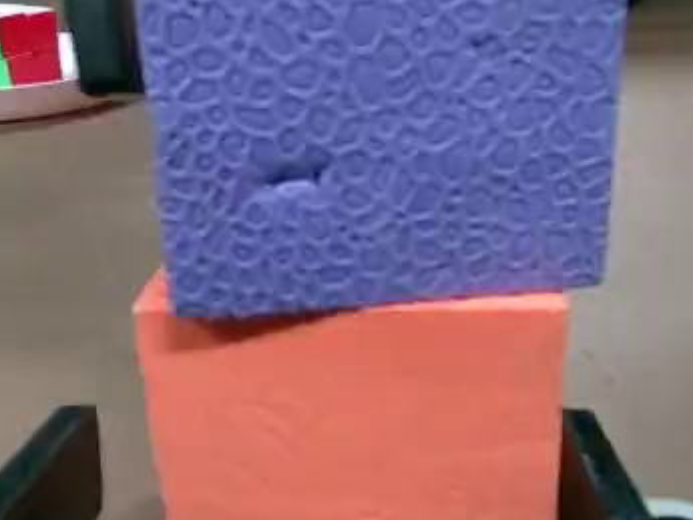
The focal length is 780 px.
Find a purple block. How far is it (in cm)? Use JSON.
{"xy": [380, 7], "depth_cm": 9.0}
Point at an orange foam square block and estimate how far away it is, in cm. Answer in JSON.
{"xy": [358, 458], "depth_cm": 10.9}
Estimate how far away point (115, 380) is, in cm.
20.0
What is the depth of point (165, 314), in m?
0.10
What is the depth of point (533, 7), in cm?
9.2
